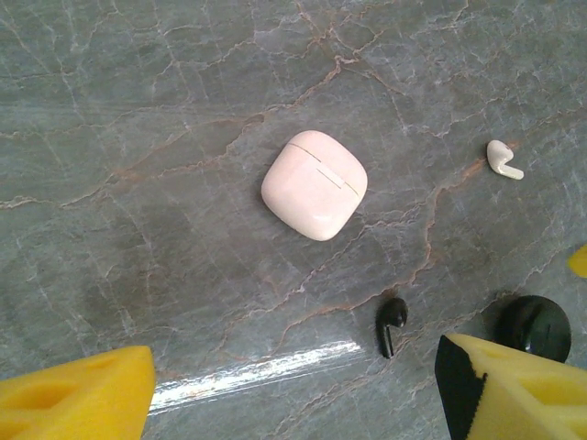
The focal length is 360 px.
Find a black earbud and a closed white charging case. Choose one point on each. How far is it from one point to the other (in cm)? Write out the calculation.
Black earbud: pixel (392, 321), depth: about 19.2 cm
Closed white charging case: pixel (315, 183), depth: about 16.4 cm
Difference across the image: about 8.3 cm
Depth difference = 19.2 - 16.4 = 2.8 cm
Straight-line distance = sqrt(difference across the image^2 + depth difference^2) = sqrt(8.3^2 + 2.8^2) = 8.8 cm
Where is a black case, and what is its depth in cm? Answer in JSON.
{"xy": [534, 323], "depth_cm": 21.2}
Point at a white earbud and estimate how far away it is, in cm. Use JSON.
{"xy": [503, 159], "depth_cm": 22.0}
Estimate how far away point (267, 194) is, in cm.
16.3
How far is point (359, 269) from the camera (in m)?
0.193
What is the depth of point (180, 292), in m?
0.162
